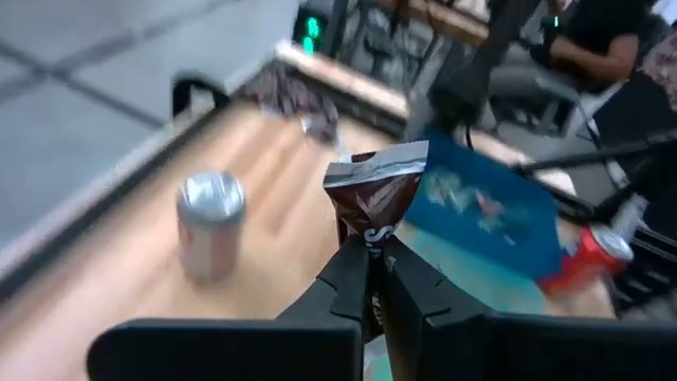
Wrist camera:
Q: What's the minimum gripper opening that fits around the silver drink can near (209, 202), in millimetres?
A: about 56 mm
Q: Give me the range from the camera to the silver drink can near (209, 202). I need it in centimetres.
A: about 31.4 cm
